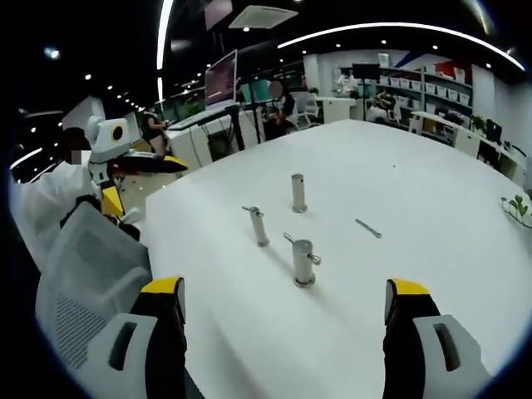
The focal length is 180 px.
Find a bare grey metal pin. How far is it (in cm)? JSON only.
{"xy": [298, 191], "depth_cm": 28.4}
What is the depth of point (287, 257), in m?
0.230
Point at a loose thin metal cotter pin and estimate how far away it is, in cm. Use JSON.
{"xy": [368, 228], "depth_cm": 24.7}
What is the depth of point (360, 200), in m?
0.307
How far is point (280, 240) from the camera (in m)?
0.257
